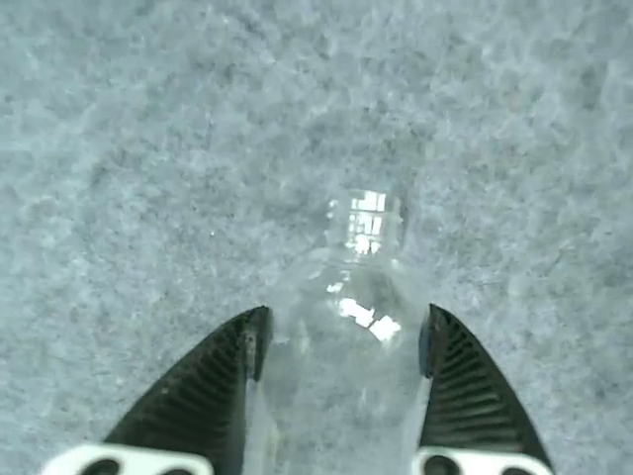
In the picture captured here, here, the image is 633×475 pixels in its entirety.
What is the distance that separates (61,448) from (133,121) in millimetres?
114

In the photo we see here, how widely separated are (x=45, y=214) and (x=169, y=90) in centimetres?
5.0

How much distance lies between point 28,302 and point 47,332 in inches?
0.43

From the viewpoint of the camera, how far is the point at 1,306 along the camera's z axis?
0.440 feet

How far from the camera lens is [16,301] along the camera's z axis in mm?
134

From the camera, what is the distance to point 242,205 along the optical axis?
0.125 m

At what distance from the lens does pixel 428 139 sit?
0.118 meters

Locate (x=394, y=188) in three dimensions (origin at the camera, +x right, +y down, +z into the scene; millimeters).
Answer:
(18, -14, 122)

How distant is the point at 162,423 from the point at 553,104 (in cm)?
11.7

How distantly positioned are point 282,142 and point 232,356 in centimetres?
5.6

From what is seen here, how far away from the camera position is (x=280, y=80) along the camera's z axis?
0.114m

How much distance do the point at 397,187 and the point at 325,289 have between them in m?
0.035

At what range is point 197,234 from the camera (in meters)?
0.128

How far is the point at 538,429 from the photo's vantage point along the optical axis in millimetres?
147

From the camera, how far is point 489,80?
114 mm

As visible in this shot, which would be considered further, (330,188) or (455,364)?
(330,188)

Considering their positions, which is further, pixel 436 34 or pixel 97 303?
pixel 97 303

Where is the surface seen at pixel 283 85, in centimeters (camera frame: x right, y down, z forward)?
(-1.1, -3.9, 11.5)

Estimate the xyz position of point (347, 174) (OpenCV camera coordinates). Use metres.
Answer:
(0.006, -0.017, 0.121)

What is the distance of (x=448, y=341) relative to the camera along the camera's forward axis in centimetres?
11.0
